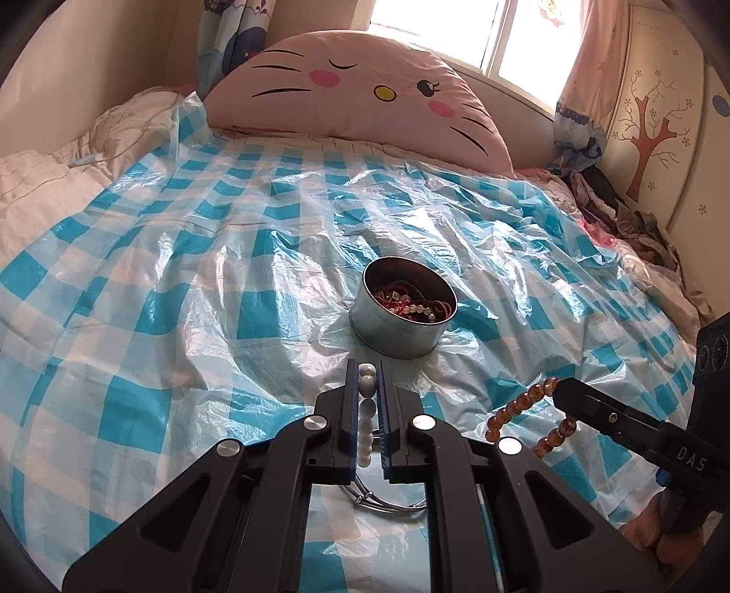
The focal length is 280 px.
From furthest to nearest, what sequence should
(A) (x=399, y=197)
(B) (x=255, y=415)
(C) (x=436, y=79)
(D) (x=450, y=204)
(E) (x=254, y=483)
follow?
(C) (x=436, y=79)
(D) (x=450, y=204)
(A) (x=399, y=197)
(B) (x=255, y=415)
(E) (x=254, y=483)

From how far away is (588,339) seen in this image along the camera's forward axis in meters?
0.306

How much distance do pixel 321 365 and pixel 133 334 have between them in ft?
0.575

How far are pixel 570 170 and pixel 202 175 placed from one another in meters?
1.576

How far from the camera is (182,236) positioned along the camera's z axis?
29.4cm

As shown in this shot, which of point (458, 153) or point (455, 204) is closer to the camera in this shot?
point (455, 204)

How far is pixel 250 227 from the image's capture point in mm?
333

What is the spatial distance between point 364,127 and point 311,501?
91.9 cm

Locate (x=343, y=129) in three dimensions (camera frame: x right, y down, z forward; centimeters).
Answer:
(-6.0, -53.1, 78.0)

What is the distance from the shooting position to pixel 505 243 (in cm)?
47.2

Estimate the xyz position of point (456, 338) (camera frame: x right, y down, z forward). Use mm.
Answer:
(101, 44, 287)

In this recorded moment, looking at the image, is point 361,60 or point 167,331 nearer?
point 167,331

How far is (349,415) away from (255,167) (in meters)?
0.635

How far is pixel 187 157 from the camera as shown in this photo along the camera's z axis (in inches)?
19.74

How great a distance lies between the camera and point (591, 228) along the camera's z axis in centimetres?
83.6

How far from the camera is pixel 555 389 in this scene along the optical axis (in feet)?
0.395

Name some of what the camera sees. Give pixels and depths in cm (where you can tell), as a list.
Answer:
- white bead bracelet [367,422]
- plastic sheet [183,283]: 23.7 cm
- pink cat-face pillow [365,96]: 71.2 cm
- round metal tin [401,329]: 23.5 cm
- silver bangle [387,500]
- amber bracelet [519,406]

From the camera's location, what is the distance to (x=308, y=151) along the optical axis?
712mm
